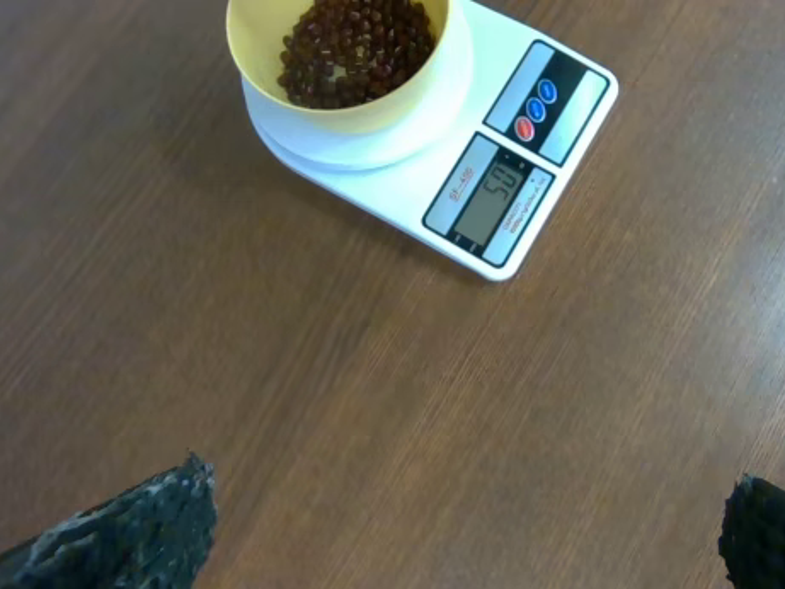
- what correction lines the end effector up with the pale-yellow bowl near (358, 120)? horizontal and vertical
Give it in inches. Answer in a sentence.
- I'd say 2.5 inches to the left and 1.3 inches up.
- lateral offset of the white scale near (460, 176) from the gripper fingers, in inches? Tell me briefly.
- 0.4 inches to the left or so.
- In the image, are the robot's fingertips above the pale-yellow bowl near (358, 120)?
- No.
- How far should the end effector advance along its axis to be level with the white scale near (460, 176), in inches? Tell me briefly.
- 10.3 inches in the pointing direction.
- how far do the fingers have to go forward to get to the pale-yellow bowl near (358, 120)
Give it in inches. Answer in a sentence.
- It's 9.2 inches.
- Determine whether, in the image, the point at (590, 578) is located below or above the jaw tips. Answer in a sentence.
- The point at (590, 578) appears below the jaw tips in the image.
